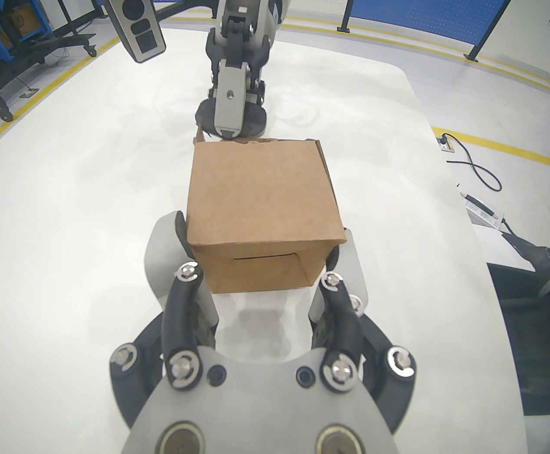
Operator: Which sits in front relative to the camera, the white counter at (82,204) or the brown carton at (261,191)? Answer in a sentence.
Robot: That would be the brown carton.
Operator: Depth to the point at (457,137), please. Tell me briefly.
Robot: Roughly 1372 mm from the viewpoint.
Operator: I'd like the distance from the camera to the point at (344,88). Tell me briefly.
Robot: About 365 mm.
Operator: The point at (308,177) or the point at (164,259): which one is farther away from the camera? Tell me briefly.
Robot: Probably the point at (308,177).
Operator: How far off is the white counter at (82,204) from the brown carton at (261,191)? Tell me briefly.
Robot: About 198 mm.
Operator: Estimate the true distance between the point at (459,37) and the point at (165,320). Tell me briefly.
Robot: Somewhere around 3618 mm.
